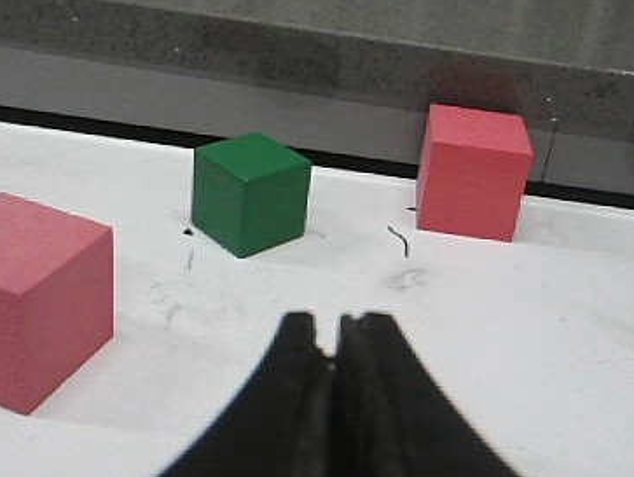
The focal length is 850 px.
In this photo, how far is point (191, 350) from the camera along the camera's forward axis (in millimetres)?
402

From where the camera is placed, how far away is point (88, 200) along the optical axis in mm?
513

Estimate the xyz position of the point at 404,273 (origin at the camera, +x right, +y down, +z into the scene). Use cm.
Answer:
(4.9, 1.9, 47.9)

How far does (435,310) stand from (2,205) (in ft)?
0.717

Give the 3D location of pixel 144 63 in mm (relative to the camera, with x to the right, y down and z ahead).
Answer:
(-115, -116, 569)

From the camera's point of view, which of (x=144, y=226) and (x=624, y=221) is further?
(x=624, y=221)

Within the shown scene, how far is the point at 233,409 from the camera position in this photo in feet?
0.311

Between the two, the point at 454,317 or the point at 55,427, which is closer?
the point at 55,427

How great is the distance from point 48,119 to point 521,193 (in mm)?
328

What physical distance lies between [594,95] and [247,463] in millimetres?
508

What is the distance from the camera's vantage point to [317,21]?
55.5 centimetres

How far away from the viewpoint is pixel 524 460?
36.4 centimetres

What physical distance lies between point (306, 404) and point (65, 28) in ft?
1.686

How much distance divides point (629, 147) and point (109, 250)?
0.354 meters

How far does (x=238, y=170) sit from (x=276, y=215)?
0.037 meters

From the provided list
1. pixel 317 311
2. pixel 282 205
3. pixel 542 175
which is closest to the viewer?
pixel 317 311

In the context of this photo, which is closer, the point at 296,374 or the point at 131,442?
the point at 296,374

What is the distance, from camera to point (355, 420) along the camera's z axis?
0.349 ft

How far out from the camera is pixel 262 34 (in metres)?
0.546

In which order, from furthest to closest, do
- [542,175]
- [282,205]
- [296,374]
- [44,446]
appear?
[542,175]
[282,205]
[44,446]
[296,374]

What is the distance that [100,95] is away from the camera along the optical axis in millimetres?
586

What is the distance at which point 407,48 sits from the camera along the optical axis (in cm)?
53.9

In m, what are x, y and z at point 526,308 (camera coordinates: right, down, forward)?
(0.113, 0.038, 0.463)
